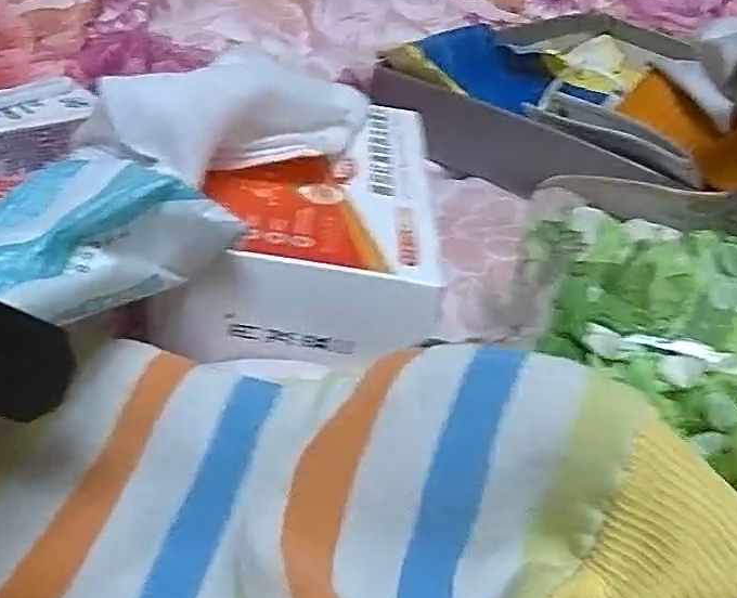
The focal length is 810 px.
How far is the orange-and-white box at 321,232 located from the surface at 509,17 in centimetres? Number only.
40.5
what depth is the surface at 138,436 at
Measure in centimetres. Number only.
16.2
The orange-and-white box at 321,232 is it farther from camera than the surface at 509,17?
No.
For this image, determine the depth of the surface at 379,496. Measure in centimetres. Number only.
13.6
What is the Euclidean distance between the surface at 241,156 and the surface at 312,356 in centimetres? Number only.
6.6
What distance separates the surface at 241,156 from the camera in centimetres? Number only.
23.7
